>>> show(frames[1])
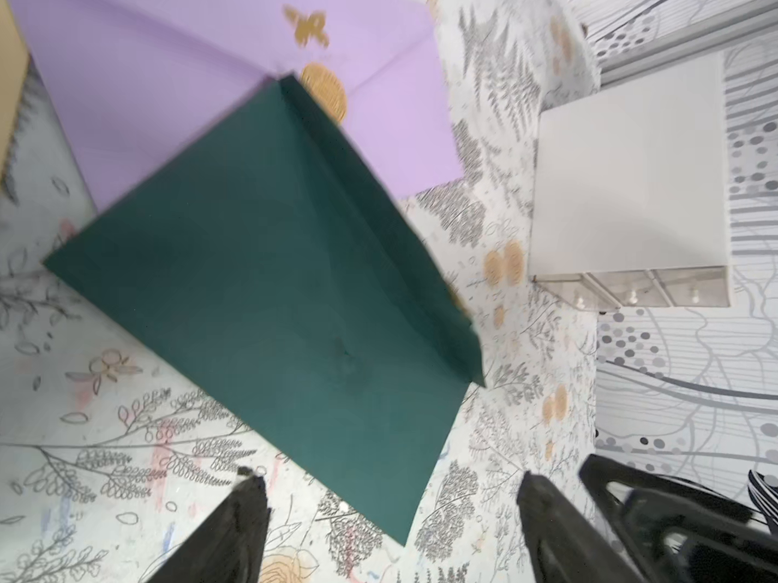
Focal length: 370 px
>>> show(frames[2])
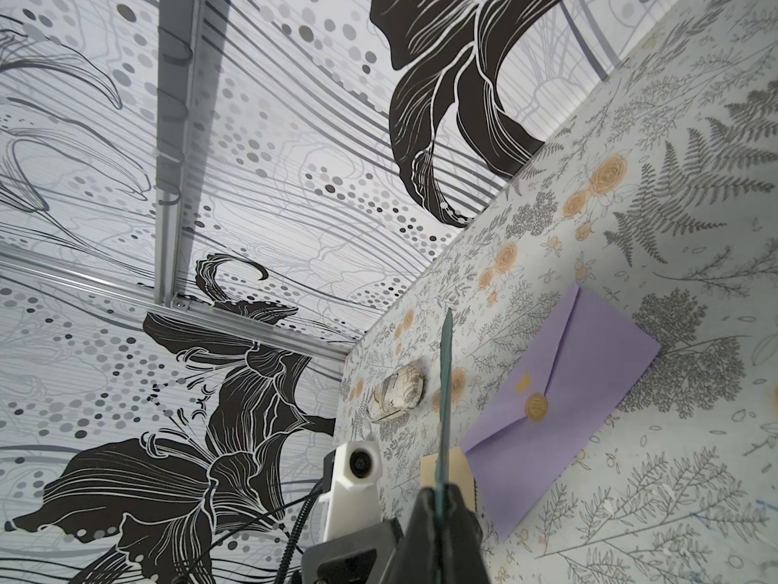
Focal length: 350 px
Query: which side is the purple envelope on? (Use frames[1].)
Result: left
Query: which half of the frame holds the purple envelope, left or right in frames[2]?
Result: right
